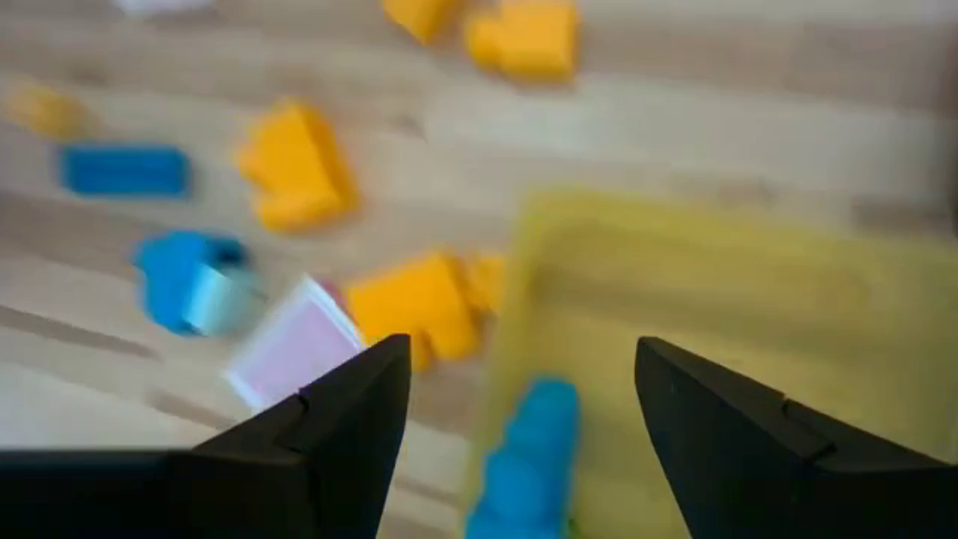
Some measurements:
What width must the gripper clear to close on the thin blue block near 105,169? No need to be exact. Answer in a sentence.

The physical width of the thin blue block near 105,169 comes out to 3 cm.

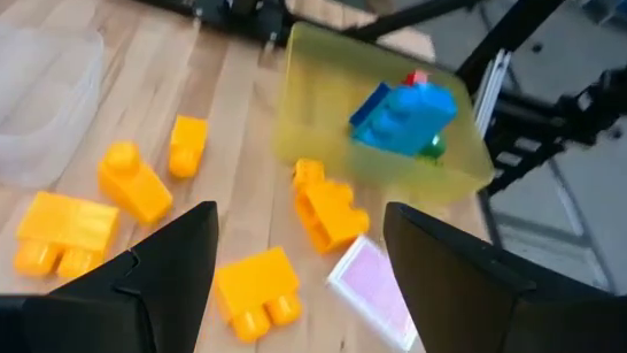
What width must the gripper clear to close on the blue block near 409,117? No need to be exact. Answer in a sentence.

The physical width of the blue block near 409,117 comes out to 8 cm.

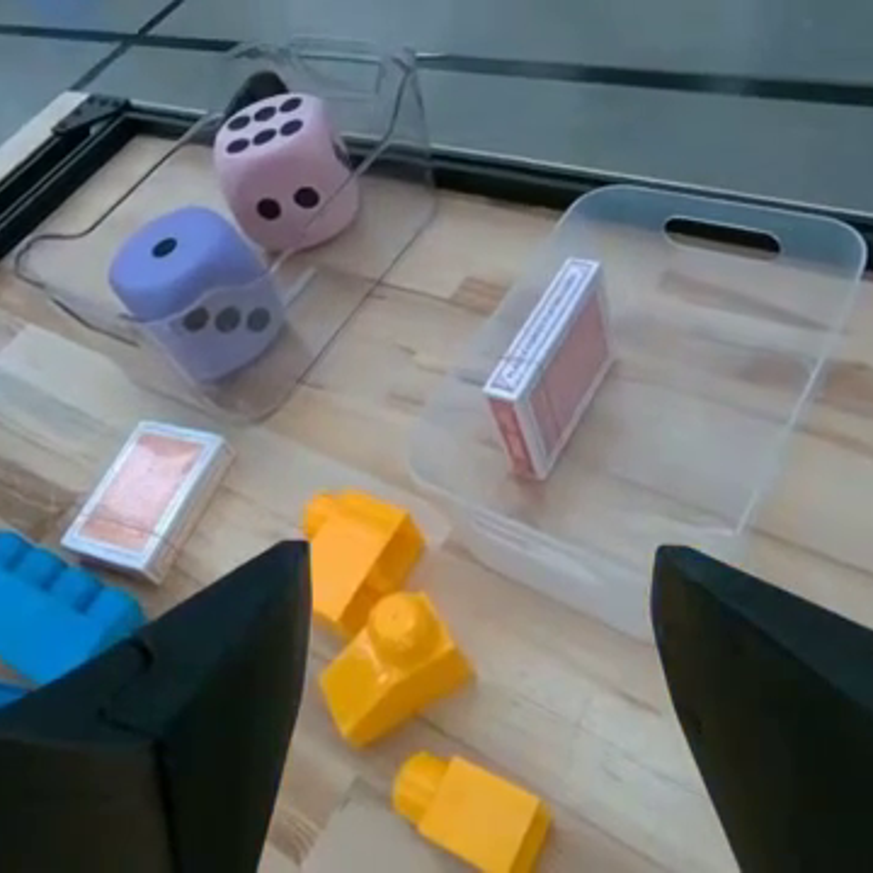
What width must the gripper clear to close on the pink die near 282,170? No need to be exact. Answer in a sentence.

The physical width of the pink die near 282,170 comes out to 8 cm.

